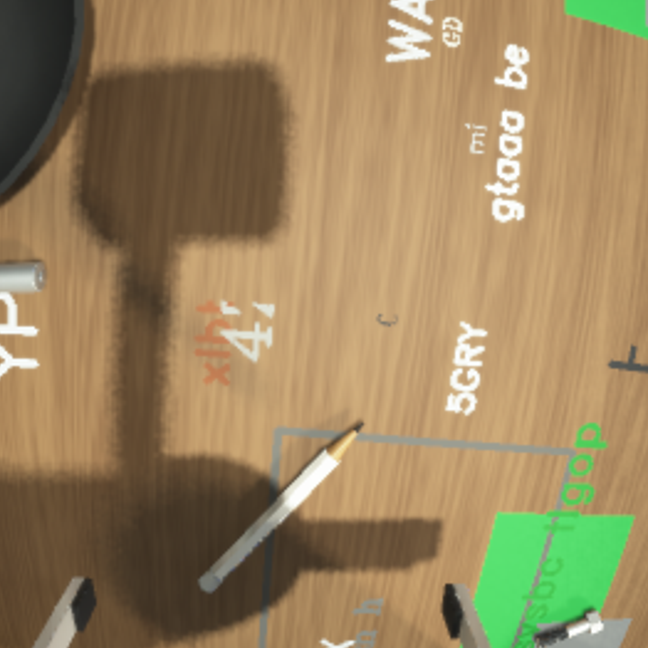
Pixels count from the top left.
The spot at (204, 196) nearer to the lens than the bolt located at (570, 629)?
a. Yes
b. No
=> a. Yes
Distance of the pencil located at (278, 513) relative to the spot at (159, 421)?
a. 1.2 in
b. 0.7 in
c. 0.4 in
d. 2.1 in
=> d. 2.1 in
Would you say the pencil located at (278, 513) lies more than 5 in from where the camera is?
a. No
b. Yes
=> b. Yes
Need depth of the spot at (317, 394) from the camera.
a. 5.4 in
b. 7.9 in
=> b. 7.9 in
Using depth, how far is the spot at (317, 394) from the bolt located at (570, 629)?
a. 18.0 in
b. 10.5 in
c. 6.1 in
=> c. 6.1 in
